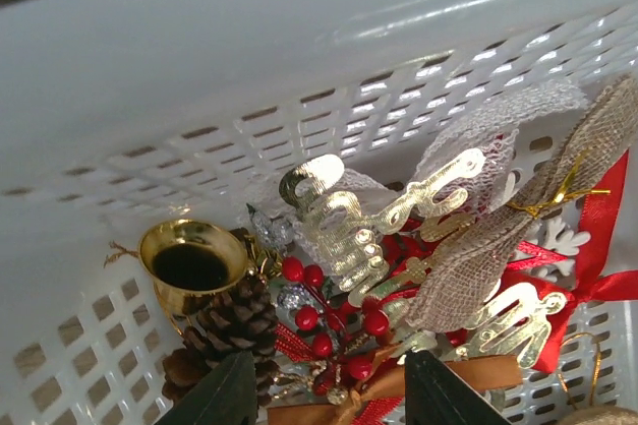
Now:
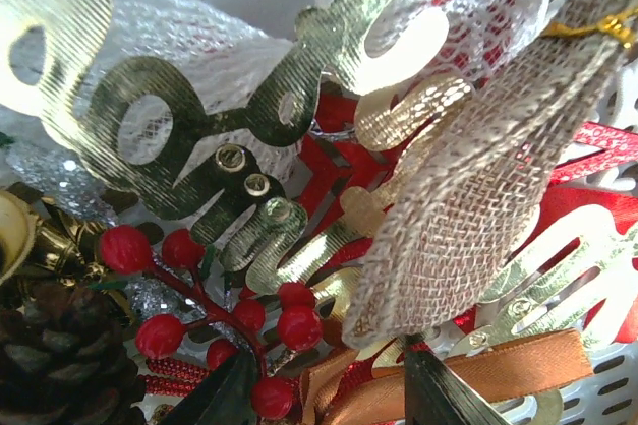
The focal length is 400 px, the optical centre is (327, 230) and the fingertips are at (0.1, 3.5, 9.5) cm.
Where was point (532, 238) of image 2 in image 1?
[495, 296]
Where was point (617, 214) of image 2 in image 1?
[538, 288]
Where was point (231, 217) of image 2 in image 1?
[354, 263]
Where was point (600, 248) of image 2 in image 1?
[529, 307]
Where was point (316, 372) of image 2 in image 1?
[376, 354]
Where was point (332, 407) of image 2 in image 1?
[368, 382]
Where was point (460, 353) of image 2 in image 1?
[450, 359]
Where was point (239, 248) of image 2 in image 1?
[352, 279]
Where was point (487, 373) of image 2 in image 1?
[465, 373]
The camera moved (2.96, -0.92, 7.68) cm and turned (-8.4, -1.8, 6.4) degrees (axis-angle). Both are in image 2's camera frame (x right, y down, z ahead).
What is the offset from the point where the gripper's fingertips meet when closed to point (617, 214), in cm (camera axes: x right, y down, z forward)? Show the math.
Same point in image 1: (538, 288)
Lens distortion: small
With the camera's turn undone = (538, 288) rotated by (8.4, 1.8, -6.4) degrees = (555, 205)
Shift in x = 555 - 617 = -62 px
Pixels from centre = 555 - 327 = 228 px
Depth = (focal length * move right - pixels from centre * move ahead) / shift = (400 * 2.96 - 228 * 7.68) / (-62) = (1184 - 1751.04) / (-62) = -567.04 / (-62) = 9.1 cm
Right of the camera = (x - centre x) * depth / focal length = (617 - 327) * 9.1 / 400 = 6.6 cm
Down from the camera = (y - centre y) * depth / focal length = (214 - 230) * 9.1 / 400 = -0.4 cm
Offset = (right, down, depth) - fingertips = (6.6, -0.4, 9.1) - (0.1, 3.5, 9.5) = (6.5, -3.9, -0.4) cm
Between the fingers? no
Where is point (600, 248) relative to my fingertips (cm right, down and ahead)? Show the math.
Same point in image 1: (529, 307)
Lens distortion: small
With the camera's turn undone = (529, 307) rotated by (8.4, 1.8, -6.4) degrees = (546, 225)
Shift in x = 546 - 600 = -54 px
Pixels from centre = 546 - 327 = 219 px
Depth = (focal length * move right - pixels from centre * move ahead) / shift = (400 * 2.96 - 219 * 7.68) / (-54) = (1184 - 1681.92) / (-54) = -497.92 / (-54) = 9.2 cm
Right of the camera = (x - centre x) * depth / focal length = (600 - 327) * 9.2 / 400 = 6.3 cm
Down from the camera = (y - centre y) * depth / focal length = (248 - 230) * 9.2 / 400 = 0.4 cm
Offset = (right, down, depth) - fingertips = (6.3, 0.4, 9.2) - (0.1, 3.5, 9.5) = (6.2, -3.1, -0.3) cm
Between the fingers? no
